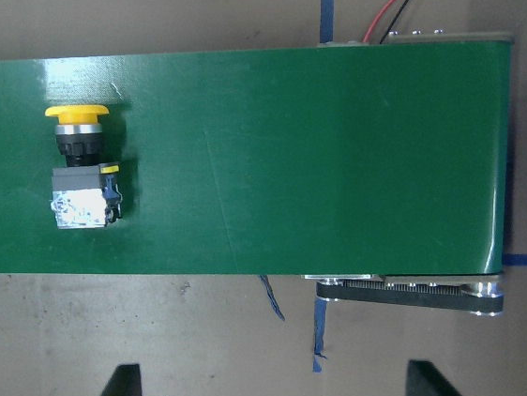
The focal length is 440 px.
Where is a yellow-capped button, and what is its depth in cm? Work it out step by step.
Location: (69, 114)
Edge pixels: (45, 114), (100, 114)
Apparent span = 100 - 45 = 55 px
Real span ≈ 3.8 cm
Depth = focal length * real span / apparent span = 440 * 3.8 / 55 = 30.4 cm
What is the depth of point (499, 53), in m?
0.276
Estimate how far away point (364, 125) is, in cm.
28.8
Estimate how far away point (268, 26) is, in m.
0.352
